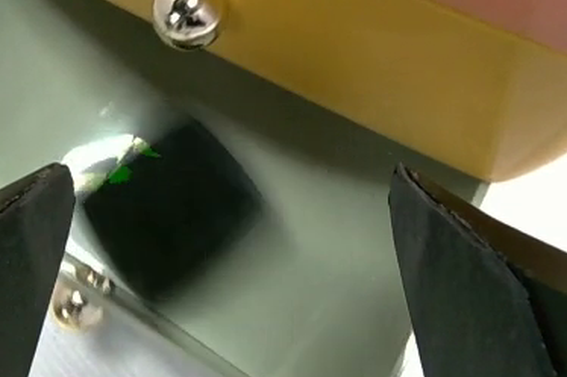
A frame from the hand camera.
the drawer at [464, 91] distance from lens	152 millimetres
the drawer at [464, 91] horizontal side vs hand	Right
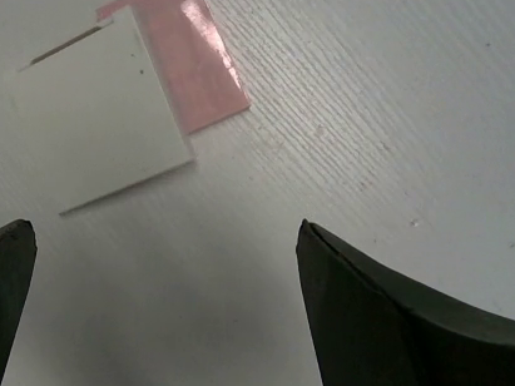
the white square at [94, 97] distance from lens	230 millimetres
the white square at [94, 97] horizontal side vs hand	Left
